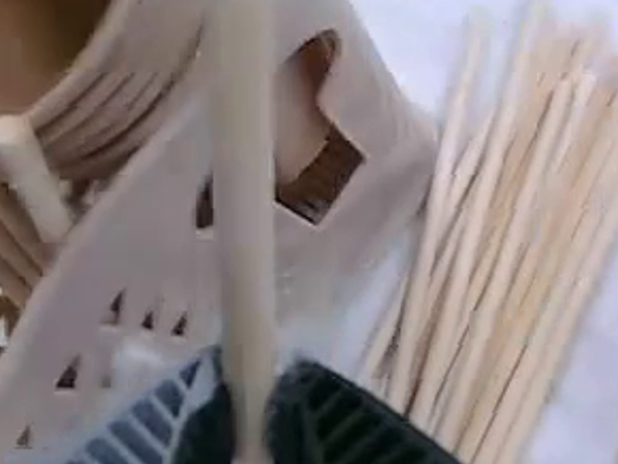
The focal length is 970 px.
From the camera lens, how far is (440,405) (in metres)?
0.298

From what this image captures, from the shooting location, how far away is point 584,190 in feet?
0.965

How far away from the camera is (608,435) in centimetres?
28.6

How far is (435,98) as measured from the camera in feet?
1.009

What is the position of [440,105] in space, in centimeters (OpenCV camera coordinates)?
(4.1, -4.0, 30.7)

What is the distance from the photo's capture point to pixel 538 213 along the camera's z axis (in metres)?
0.296

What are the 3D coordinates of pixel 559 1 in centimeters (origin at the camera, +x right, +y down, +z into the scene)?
(7.7, -7.2, 30.1)

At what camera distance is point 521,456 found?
291 mm

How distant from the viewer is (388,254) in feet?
1.002

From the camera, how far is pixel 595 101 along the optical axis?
0.973 feet

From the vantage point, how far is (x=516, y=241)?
297mm
